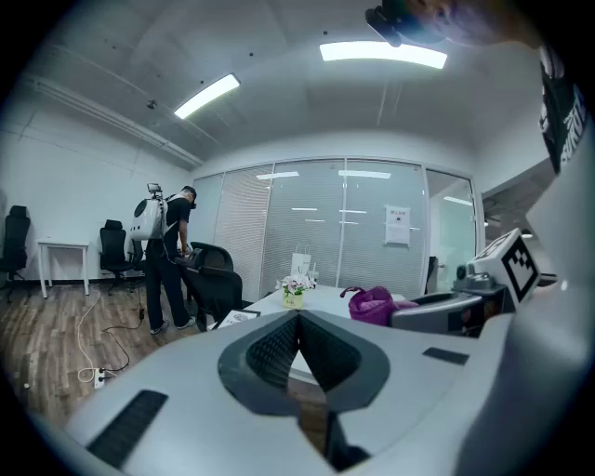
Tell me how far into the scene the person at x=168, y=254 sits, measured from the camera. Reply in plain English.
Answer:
It's roughly 103 centimetres from the lens.
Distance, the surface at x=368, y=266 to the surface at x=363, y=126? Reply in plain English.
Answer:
I get 219 centimetres.
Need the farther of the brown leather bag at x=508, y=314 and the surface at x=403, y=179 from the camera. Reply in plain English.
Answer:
I can't answer that: there isn't a brown leather bag in the photo.
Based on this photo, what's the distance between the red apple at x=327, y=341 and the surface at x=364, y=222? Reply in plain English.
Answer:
I can't tell, because I don't see any red apple.
